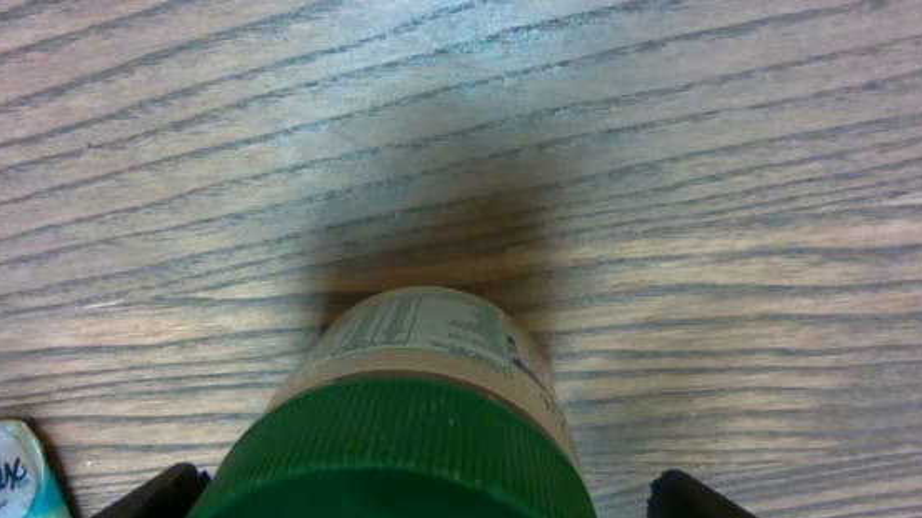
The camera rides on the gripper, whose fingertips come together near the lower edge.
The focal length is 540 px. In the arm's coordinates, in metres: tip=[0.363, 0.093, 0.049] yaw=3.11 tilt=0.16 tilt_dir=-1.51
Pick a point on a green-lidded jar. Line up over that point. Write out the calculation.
Green-lidded jar: at (394, 492)
Spot straight below the gripper: (447, 368)
Error right in the picture ~ -0.006 m
Error up in the picture ~ 0.021 m, after correcting for the viewing angle (in raw pixels, the point is below the landing spot)
Picture right, in the arm's axes = (cos(yaw), sin(yaw)) = (cos(3.11), sin(3.11)) = (-1.000, 0.032)
Picture up, in the arm's axes = (-sin(yaw), cos(yaw)) = (-0.032, -1.000)
Move = error right * picture right + error up * picture up = -0.006 * (-1.000, 0.032) + 0.021 * (-0.032, -1.000) = (0.005, -0.021) m
New position = tip + move = (0.363, 0.093) + (0.005, -0.021) = (0.368, 0.072) m
Distance to move = sqrt(0.005**2 + (-0.021)**2) = 0.022 m
Lined up before moving (within 0.02 m)? 0.022 >= 0.02, so no
